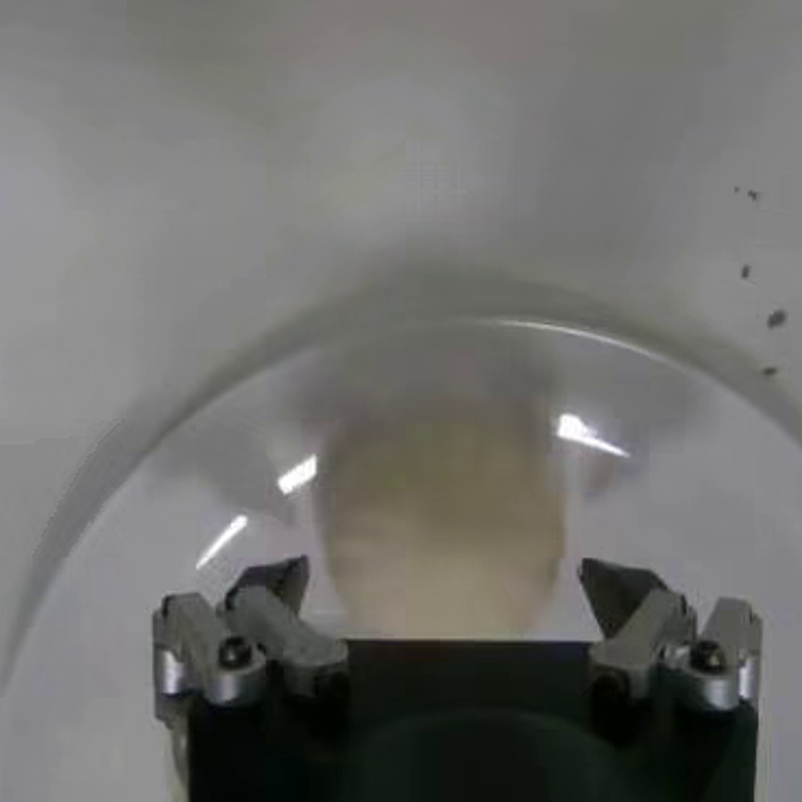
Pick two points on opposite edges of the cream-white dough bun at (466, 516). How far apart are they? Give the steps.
True size: about 8.3 cm
Opposite edges: (317, 516), (565, 516)
Apparent size = 565 - 317 = 248 px
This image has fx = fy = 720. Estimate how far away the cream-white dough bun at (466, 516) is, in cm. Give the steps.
Distance from the camera = focal length * true size / apparent size = 720 * 8.3 / 248 = 24.1 cm
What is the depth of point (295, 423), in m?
0.235
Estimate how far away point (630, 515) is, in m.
0.243
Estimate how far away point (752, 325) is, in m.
0.251
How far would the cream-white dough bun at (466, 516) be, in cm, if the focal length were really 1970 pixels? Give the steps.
Distance from the camera = focal length * true size / apparent size = 1970 * 8.3 / 248 = 65.9 cm
